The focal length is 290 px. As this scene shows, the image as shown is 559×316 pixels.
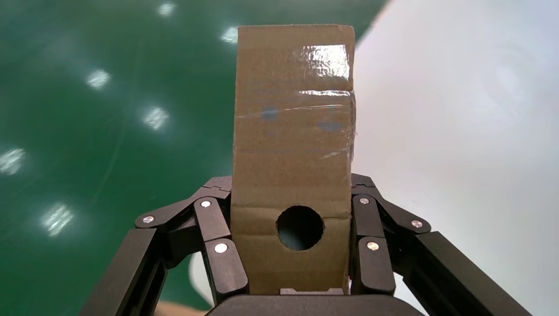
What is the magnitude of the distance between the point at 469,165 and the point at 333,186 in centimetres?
45.5

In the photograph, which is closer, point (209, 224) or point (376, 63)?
point (209, 224)

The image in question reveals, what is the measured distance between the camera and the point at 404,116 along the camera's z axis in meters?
0.511

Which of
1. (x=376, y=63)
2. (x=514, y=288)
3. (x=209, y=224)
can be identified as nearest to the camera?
(x=209, y=224)

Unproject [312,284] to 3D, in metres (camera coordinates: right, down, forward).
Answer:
(0.013, 0.049, 0.114)

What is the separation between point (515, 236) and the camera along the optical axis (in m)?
0.417

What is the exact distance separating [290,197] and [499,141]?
51.1 centimetres

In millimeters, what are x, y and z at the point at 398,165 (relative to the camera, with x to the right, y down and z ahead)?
(200, 7, 483)

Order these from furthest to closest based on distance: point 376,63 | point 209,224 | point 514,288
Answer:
point 376,63 > point 514,288 > point 209,224

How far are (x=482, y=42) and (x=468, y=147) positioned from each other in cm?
22.4

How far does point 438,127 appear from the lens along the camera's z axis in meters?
0.497

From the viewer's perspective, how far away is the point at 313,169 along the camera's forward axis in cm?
11.6

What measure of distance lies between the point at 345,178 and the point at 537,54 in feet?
2.060

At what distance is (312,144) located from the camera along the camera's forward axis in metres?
0.117

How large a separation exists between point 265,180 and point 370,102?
46.0 centimetres

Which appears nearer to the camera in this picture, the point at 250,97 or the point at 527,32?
the point at 250,97

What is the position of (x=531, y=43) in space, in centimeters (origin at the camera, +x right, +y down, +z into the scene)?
(46.3, -21.7, 52.4)

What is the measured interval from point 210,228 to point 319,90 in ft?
0.228

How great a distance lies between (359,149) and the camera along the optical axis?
19.67 inches

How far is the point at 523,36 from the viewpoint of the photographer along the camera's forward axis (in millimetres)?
531

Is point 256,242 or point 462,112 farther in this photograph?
point 462,112

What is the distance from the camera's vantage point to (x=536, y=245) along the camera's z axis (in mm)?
409

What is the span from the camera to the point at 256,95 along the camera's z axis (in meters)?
0.121
